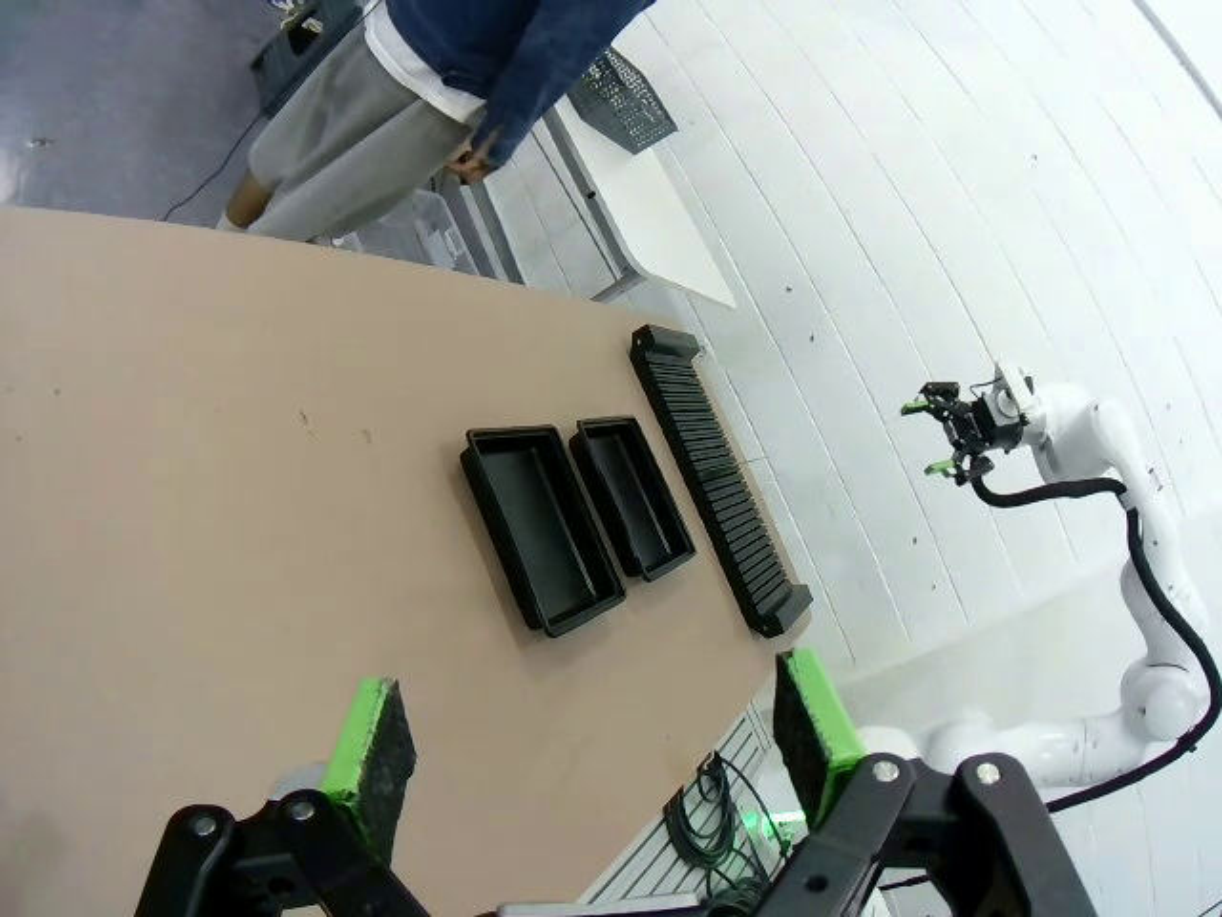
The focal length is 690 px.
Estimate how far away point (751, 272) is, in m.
2.058
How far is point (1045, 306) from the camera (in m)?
1.613
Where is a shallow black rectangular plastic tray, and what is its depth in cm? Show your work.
Position in the image: (554, 554)
Edges: (502, 430), (582, 624)
Size in the image = sqrt((582 - 502)**2 + (624 - 430)**2) = 210 px
Physical size ~ 18.7 cm
Depth = focal length * physical size / size in the image = 690 * 18.7 / 210 = 61.4 cm
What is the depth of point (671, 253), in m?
1.385
